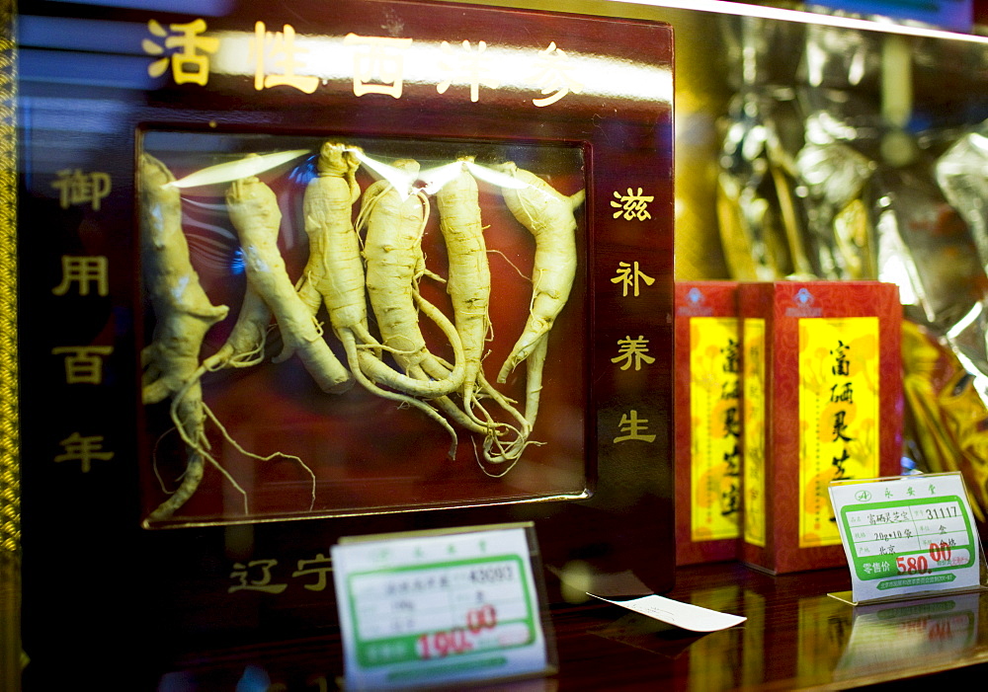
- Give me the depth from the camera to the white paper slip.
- Approx. 67.5 cm.
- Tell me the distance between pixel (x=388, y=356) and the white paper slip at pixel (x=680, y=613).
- Approx. 21.2 cm.
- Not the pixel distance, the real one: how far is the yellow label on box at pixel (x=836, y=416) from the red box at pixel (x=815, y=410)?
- Approx. 1.5 cm.
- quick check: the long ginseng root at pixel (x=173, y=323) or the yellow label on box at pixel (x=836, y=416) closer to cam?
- The long ginseng root.
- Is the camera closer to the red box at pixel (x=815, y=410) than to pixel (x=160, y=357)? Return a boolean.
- False
